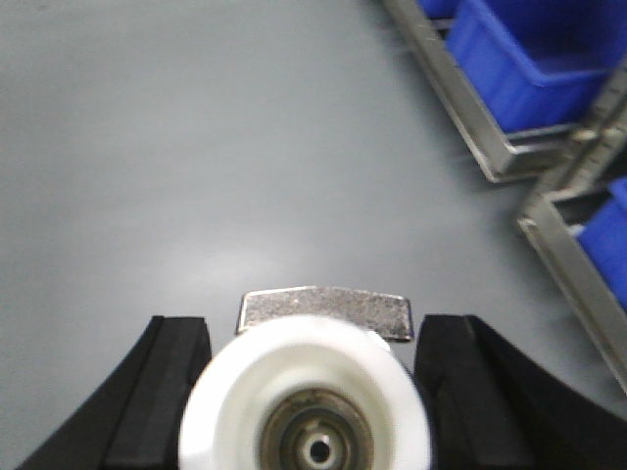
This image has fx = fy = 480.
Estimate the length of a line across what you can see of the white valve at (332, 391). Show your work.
Physical size ≈ 4.6 cm
Edges: (191, 391), (417, 391)
Apparent size = 417 − 191 = 226 px
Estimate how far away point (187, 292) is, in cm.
126.6
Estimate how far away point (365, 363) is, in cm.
10.8
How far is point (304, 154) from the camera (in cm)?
150.8
